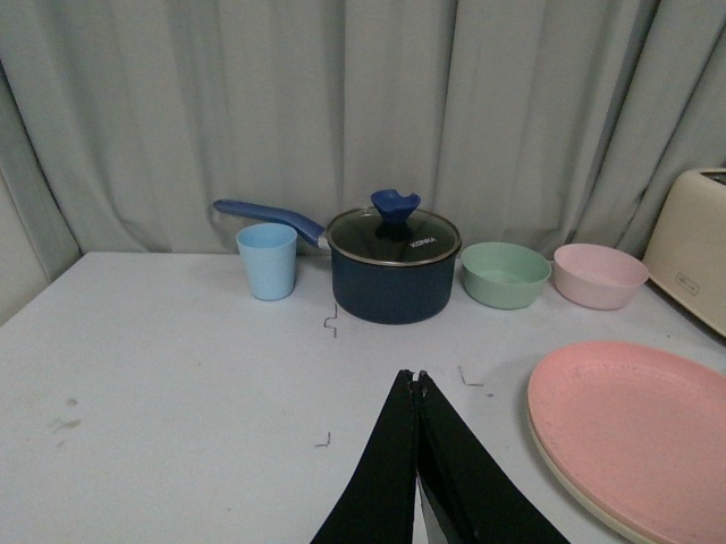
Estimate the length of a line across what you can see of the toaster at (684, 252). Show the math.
Actual size ~ 17.9 cm
Edges: (684, 172), (684, 306)
Size in the image = 306 - 172 = 134 px
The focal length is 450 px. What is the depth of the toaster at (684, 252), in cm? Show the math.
Distance = focal length * actual size / size in the image = 450 * 17.9 / 134 = 60.1 cm
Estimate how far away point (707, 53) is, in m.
0.532
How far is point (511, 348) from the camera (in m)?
0.528
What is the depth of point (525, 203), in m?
0.656
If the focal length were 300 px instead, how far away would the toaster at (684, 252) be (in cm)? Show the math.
Distance = focal length * actual size / size in the image = 300 * 17.9 / 134 = 40.1 cm
